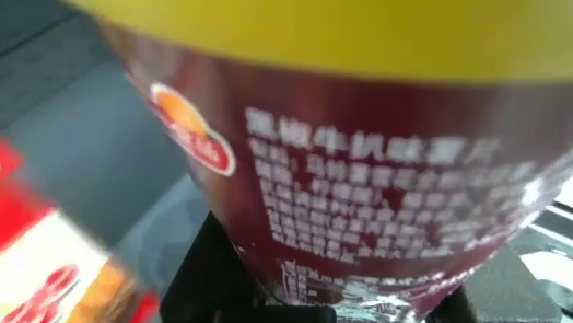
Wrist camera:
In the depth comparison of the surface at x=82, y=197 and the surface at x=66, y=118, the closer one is the surface at x=82, y=197.
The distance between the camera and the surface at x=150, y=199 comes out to two hundred eighty-five millimetres.
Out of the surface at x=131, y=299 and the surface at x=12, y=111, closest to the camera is the surface at x=131, y=299.
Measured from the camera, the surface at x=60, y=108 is three hundred thirty-nine millimetres away.
